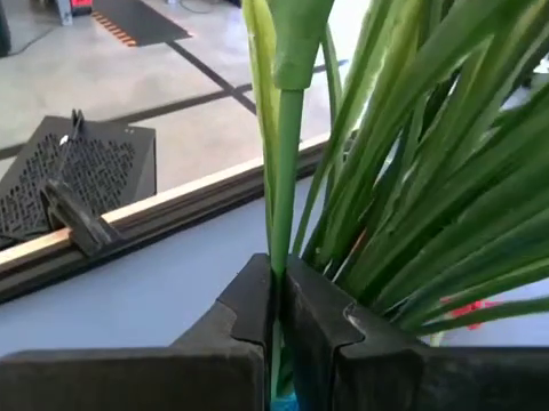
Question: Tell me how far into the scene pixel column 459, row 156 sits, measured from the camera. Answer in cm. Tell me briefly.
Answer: Around 10.4cm.

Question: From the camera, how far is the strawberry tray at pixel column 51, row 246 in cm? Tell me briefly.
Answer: There isn't a strawberry tray in this view.

